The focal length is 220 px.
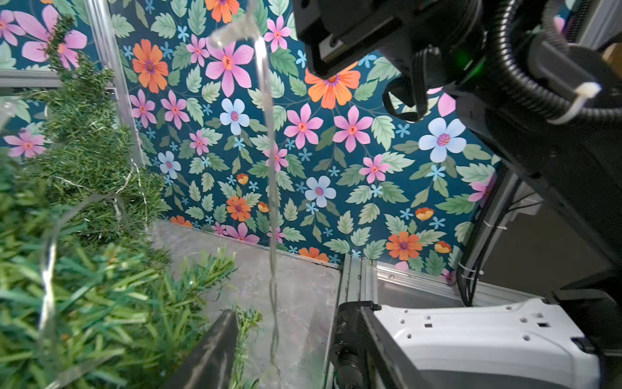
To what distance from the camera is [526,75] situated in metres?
0.13

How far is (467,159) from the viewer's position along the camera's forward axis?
0.47 metres

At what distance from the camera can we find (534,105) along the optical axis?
126mm

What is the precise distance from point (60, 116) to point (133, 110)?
0.45 meters

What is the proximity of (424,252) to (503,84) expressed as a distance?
0.55 m

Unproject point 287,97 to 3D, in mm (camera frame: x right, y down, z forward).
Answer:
(-32, -226, 535)

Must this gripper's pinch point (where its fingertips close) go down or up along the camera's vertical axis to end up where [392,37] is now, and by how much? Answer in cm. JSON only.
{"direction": "up", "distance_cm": 12.4}

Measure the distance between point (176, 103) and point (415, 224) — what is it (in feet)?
2.42

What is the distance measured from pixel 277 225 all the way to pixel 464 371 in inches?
21.32

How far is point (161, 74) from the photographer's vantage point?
606 mm

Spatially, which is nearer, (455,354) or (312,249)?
(455,354)

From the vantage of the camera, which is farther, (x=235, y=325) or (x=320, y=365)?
(x=320, y=365)

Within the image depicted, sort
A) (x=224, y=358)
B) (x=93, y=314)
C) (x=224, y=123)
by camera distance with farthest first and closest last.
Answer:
(x=224, y=123), (x=93, y=314), (x=224, y=358)

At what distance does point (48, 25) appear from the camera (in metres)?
0.49

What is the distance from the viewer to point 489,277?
53.2 centimetres

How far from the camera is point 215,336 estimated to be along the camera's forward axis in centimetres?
7.1

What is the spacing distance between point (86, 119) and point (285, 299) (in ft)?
1.55

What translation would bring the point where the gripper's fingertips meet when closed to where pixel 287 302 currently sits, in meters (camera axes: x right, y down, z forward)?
(-0.031, 0.180, 0.409)

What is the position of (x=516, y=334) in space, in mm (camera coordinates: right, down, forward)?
(220, 131, 221)

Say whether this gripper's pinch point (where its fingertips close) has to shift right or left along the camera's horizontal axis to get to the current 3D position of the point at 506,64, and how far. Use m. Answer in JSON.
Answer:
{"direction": "right", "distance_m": 0.119}

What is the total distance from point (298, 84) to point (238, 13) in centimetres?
19.3

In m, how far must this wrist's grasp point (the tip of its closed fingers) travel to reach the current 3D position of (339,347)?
0.25

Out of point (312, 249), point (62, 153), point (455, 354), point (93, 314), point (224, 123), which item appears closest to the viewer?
point (93, 314)

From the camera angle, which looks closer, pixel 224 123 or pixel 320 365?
pixel 320 365

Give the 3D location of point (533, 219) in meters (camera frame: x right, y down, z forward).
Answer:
(0.488, 0.046, 0.455)

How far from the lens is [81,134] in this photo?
315 mm

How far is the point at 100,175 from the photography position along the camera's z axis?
32.6 cm
